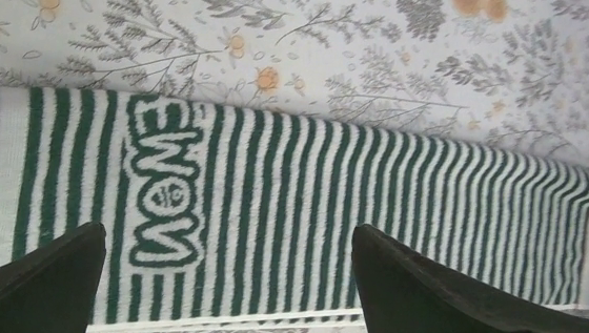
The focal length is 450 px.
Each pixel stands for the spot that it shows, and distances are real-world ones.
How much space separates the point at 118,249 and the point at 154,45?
0.501 ft

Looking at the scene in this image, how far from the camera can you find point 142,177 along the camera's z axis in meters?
0.322

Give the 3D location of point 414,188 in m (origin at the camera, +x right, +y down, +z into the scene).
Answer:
(0.113, 0.021, 0.452)

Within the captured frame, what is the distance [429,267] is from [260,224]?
27.0 centimetres

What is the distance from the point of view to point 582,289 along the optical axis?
590 mm

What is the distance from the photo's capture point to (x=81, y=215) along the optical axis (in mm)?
303

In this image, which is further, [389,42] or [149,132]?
[389,42]

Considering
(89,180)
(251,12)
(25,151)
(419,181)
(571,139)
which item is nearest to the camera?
(25,151)

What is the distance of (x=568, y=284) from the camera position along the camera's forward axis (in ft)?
1.890

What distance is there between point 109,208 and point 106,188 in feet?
0.048

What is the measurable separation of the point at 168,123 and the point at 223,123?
0.043 m

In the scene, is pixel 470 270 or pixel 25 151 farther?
pixel 470 270

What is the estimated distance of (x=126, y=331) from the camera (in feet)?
1.071

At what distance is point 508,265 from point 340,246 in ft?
0.746

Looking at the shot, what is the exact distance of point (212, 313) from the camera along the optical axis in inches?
13.94

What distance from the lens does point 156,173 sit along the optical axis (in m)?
0.327

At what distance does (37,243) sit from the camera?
289 mm

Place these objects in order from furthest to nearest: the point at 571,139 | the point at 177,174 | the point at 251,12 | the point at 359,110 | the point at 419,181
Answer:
the point at 571,139, the point at 419,181, the point at 359,110, the point at 251,12, the point at 177,174

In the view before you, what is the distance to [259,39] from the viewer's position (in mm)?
367

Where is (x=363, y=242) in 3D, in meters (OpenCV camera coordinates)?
(0.020, 0.023, 0.141)

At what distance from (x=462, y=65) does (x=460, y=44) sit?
2.1 cm

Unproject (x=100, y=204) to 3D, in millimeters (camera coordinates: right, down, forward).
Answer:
(-139, 27, 309)

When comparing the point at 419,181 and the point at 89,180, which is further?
the point at 419,181
